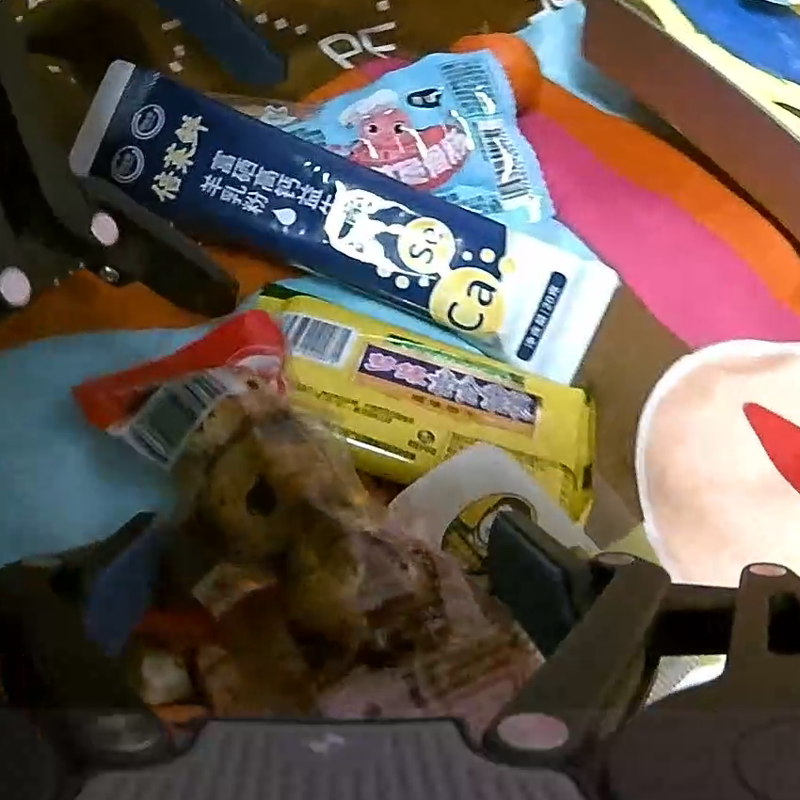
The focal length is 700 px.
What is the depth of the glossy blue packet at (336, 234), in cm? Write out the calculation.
Real span ≈ 3.6 cm
Endpoints: (319, 275), (365, 167)
Span in the image = sqrt((365 - 319)^2 + (275 - 167)^2) = 117 px
Depth = focal length * real span / span in the image = 700 * 3.6 / 117 = 21.5 cm
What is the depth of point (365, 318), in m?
0.205
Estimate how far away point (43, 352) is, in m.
0.173
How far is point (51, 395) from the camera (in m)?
0.168
